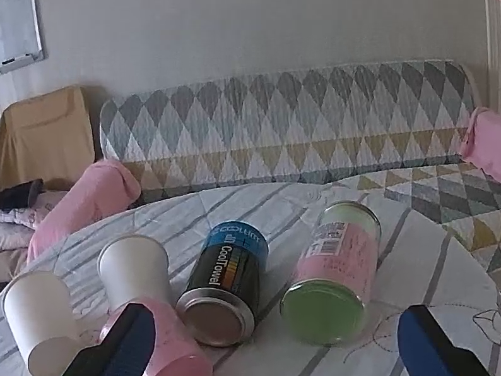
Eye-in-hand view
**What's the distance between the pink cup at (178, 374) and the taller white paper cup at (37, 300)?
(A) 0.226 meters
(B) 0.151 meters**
(B)

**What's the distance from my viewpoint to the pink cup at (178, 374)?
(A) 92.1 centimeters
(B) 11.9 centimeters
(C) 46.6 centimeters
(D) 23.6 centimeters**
(D)

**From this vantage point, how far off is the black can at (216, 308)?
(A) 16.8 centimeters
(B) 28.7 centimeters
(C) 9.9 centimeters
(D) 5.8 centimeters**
(B)

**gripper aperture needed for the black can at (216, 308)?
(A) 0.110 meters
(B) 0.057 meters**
(B)

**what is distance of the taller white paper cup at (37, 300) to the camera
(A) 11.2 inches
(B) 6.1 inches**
(A)

